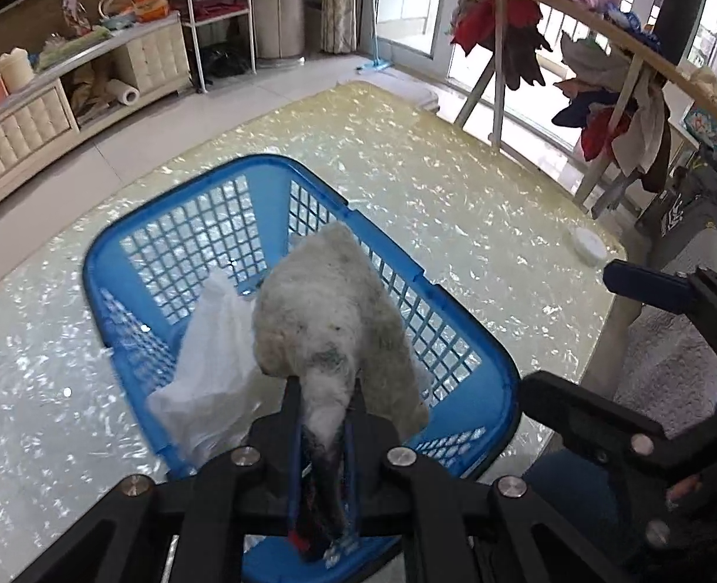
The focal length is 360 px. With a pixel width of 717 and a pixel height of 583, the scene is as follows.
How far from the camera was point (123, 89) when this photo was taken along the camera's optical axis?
3.668 feet

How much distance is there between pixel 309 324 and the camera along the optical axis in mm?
106

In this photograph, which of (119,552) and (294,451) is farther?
(294,451)

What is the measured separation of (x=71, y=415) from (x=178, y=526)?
0.30m

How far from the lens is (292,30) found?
1.46 m

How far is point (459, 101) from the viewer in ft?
5.19

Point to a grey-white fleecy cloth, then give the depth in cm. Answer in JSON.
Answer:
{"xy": [334, 309], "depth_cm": 11.1}

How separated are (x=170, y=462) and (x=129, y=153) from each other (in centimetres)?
136.8

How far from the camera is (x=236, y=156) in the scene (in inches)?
17.66

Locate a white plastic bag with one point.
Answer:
(211, 362)

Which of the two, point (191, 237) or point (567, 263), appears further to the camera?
point (567, 263)

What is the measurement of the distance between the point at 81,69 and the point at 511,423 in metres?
1.83

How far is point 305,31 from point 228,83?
605 millimetres

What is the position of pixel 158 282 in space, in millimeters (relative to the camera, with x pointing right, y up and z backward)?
(-153, 7, -246)

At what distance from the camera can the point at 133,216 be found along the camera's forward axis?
0.682ft

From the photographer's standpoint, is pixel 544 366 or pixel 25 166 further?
pixel 25 166

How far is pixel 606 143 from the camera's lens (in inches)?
24.36

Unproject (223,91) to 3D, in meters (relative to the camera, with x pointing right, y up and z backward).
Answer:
(-0.592, 0.916, -1.372)

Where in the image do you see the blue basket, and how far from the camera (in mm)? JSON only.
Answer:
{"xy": [452, 308], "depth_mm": 195}

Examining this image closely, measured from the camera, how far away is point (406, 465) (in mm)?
73
